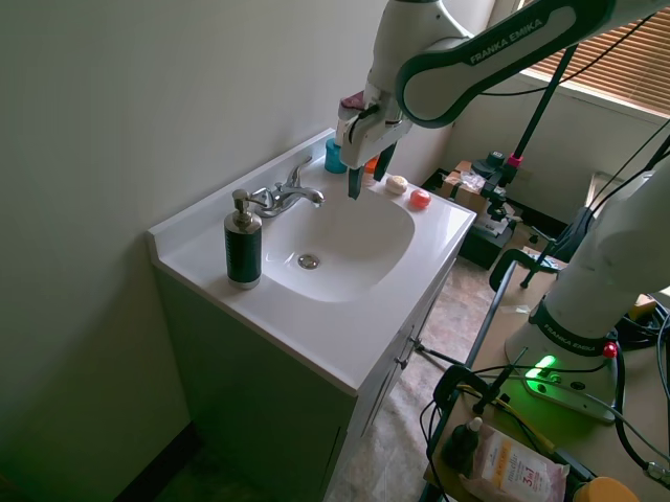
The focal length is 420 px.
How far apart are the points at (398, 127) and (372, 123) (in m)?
0.10
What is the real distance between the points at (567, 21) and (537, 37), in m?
0.03
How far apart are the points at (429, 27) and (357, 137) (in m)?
0.19
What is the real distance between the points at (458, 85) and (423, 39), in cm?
12.7
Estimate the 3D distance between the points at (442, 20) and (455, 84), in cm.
13.6
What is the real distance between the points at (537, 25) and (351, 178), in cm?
40.0
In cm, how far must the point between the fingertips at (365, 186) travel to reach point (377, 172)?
4.3
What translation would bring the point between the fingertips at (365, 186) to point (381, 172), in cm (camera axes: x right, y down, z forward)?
3.3, -3.2, 0.6
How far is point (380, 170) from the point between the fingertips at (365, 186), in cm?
4.6
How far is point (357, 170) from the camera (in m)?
0.78
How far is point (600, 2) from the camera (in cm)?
45.6
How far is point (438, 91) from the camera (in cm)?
55.0
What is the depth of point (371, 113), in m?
0.69
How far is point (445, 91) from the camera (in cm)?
54.8
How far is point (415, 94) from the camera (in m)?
0.56
